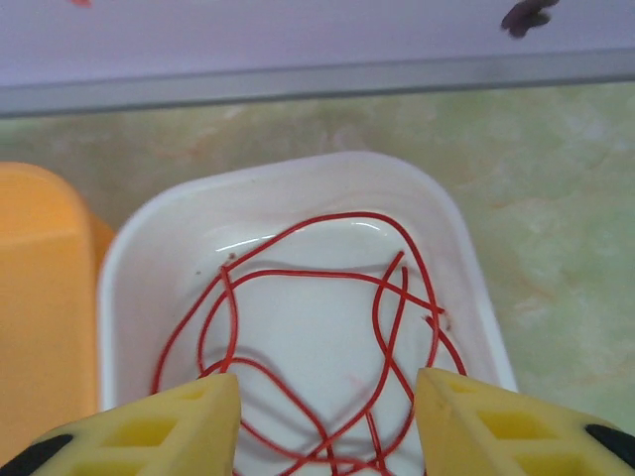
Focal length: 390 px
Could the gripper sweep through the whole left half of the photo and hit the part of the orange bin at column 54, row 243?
yes
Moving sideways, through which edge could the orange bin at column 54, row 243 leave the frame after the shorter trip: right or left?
left
